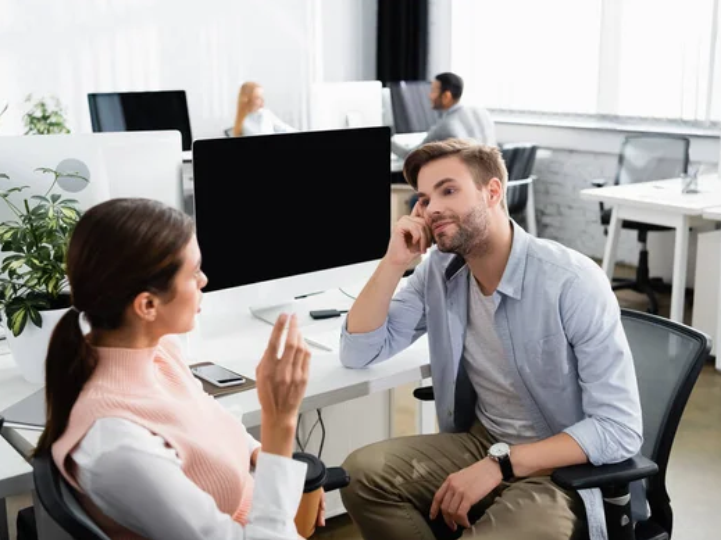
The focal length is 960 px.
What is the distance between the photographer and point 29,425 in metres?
1.84

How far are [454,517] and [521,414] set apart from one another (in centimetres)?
27

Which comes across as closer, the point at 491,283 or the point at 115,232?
the point at 115,232

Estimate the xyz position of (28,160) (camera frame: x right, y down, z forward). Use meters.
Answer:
(-0.79, -0.26, 2.29)

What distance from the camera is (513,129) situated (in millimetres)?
6843

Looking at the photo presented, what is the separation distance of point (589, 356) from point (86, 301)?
98 centimetres

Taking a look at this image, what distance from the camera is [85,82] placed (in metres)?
6.62

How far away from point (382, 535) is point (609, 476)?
535 millimetres

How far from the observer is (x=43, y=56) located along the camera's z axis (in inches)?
253

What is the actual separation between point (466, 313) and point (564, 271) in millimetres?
245

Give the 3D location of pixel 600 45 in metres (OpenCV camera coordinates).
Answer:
(1.54, -1.45, 6.15)

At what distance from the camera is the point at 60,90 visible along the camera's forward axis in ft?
21.4

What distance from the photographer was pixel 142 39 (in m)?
6.81

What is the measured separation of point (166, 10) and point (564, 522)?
5.88m

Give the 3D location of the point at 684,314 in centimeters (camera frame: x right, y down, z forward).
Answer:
(166, 23, 490)

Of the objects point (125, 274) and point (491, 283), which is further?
point (491, 283)

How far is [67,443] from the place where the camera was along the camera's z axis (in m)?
1.27

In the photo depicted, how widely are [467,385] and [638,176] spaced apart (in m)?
3.62

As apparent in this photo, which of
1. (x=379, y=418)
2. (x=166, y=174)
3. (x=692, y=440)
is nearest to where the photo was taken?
(x=166, y=174)

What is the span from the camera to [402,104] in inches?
264

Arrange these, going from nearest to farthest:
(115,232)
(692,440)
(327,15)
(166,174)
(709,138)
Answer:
(115,232)
(166,174)
(692,440)
(709,138)
(327,15)

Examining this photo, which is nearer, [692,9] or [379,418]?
[379,418]

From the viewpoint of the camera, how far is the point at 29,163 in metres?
2.29
